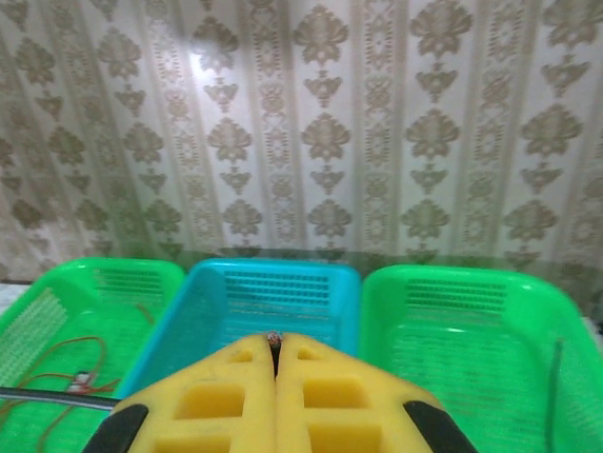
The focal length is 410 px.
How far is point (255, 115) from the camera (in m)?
0.581
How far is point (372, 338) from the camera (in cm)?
53.4
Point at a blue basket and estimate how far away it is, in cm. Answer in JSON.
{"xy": [227, 300], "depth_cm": 68.7}
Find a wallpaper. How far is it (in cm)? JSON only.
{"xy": [369, 107], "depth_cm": 54.4}
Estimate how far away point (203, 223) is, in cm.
69.5
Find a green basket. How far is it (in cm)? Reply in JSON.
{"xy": [111, 299], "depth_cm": 73.9}
